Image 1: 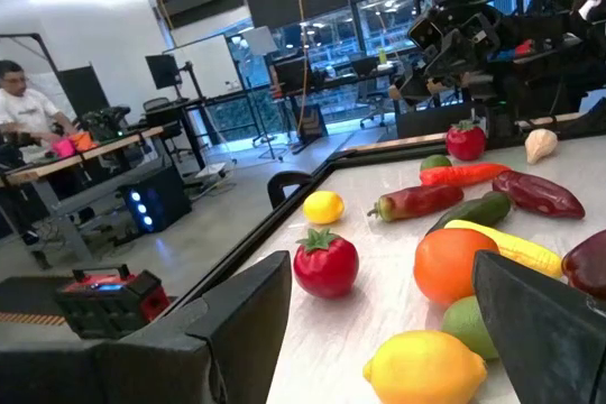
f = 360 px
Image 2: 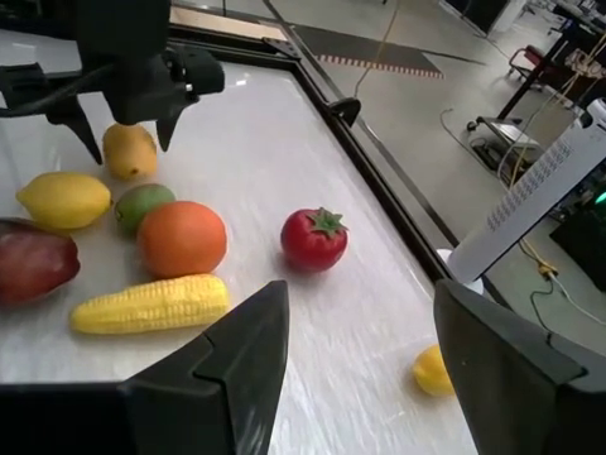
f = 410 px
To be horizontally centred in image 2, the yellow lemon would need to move right.
